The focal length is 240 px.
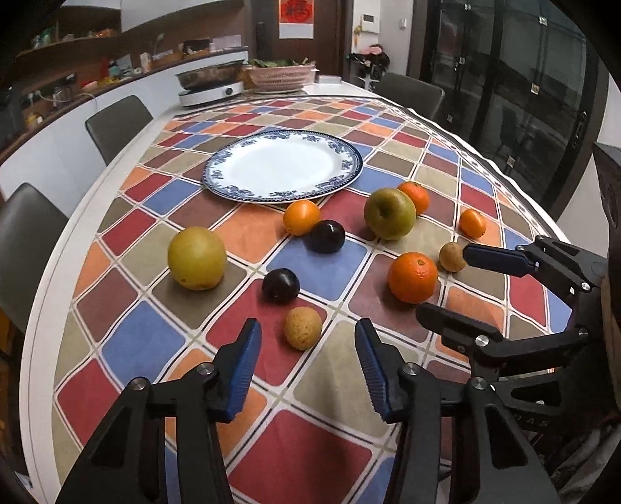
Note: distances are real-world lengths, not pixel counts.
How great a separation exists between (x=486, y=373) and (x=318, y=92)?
93.6cm

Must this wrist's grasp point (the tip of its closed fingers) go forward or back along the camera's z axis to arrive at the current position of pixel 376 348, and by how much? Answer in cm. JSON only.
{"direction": "back", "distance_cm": 3.7}

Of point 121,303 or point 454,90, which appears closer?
point 121,303

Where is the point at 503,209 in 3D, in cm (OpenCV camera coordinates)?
(31.7, -8.8, 28.2)

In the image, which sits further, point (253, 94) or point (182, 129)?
point (253, 94)

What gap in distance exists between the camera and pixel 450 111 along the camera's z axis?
129.4cm

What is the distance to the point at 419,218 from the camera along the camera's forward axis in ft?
0.811

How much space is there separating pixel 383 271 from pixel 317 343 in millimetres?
86

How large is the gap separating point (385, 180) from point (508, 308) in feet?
0.729

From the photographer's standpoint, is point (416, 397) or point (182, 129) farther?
point (182, 129)

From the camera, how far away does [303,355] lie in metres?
0.154

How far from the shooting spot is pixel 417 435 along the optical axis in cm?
4.8

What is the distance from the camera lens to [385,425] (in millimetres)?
122

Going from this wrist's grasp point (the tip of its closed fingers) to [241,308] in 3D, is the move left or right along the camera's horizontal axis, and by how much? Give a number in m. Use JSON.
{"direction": "left", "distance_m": 0.050}

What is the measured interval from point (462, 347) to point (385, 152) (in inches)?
13.85

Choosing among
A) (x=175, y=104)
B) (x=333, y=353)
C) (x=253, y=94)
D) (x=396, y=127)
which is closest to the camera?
(x=333, y=353)

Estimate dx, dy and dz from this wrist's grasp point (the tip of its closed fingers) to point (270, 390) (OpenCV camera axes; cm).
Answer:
(-2.4, 4.8, 0.8)

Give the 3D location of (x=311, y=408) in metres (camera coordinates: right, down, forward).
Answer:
(0.003, 0.092, 0.131)

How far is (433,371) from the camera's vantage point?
14.3cm

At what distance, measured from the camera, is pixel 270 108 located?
0.543 m

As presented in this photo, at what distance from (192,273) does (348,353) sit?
0.124 m

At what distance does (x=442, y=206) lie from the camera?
26.7cm

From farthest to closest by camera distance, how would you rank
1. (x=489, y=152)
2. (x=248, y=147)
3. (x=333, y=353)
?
(x=489, y=152), (x=248, y=147), (x=333, y=353)

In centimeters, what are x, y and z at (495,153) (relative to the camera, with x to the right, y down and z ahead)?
(116.2, -68.6, 102.0)

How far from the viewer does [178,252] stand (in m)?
0.156

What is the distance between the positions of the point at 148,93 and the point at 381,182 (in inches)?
79.65

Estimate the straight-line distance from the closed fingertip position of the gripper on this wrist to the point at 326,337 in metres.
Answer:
0.040
